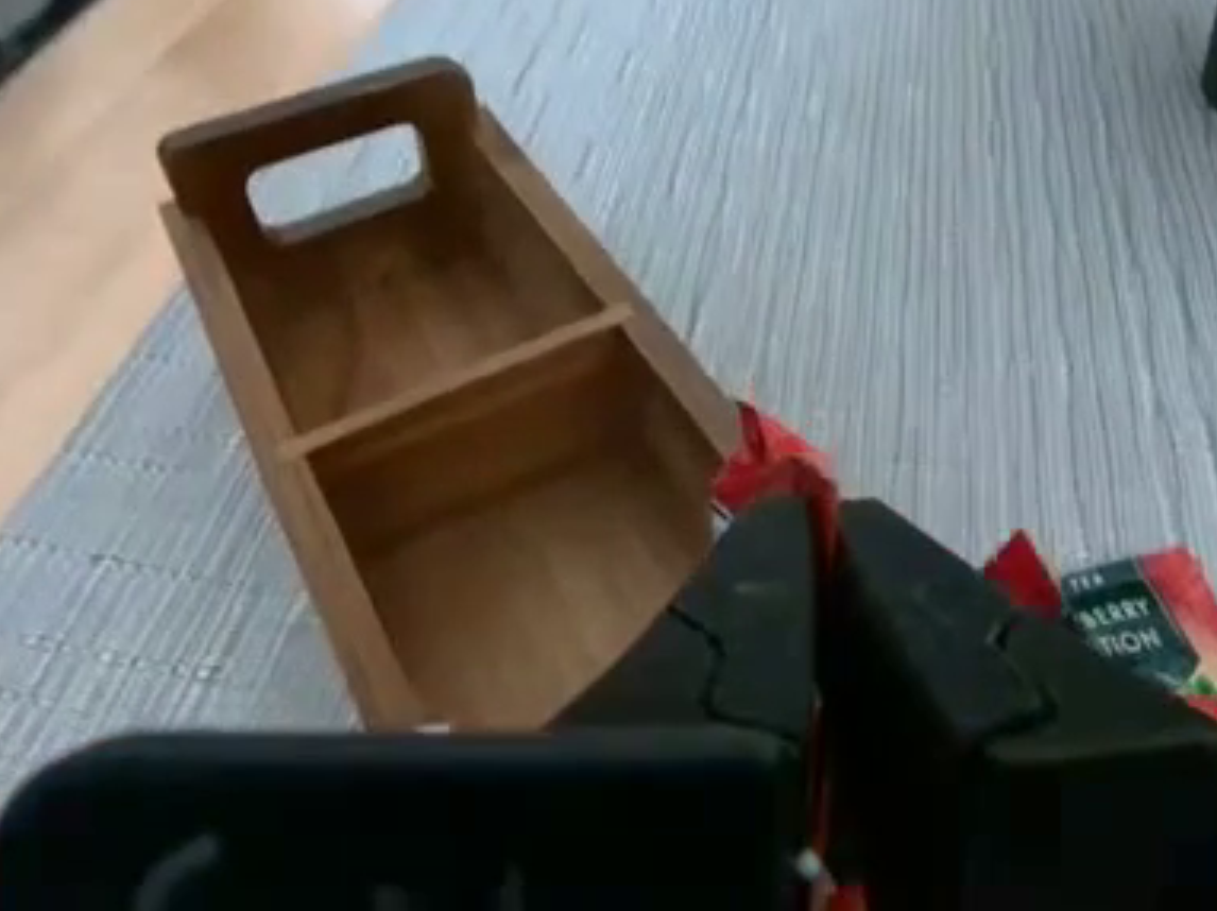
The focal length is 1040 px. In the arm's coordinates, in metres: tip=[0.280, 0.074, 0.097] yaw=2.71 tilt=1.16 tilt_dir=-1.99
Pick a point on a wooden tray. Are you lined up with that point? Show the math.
Wooden tray: at (489, 418)
Going straight down, the gripper lands at: (785, 868)
Error right in the picture ≈ -0.056 m
Error up in the picture ≈ 0.070 m
Picture right, in the arm's axes = (cos(yaw), sin(yaw)) = (cos(2.71), sin(2.71)) = (-0.908, 0.418)
Picture up, in the arm's axes = (-sin(yaw), cos(yaw)) = (-0.418, -0.908)
Move = error right × picture right + error up × picture up = -0.056 × (-0.908, 0.418) + 0.070 × (-0.418, -0.908) = (0.022, -0.087) m
Target = tip + move = (0.280, 0.074) + (0.022, -0.087) = (0.302, -0.013) m
Length of the move = √(0.022² + (-0.087)²) = 0.090 m
Lined up (within 0.02 m)? 0.090 ≥ 0.02, so no
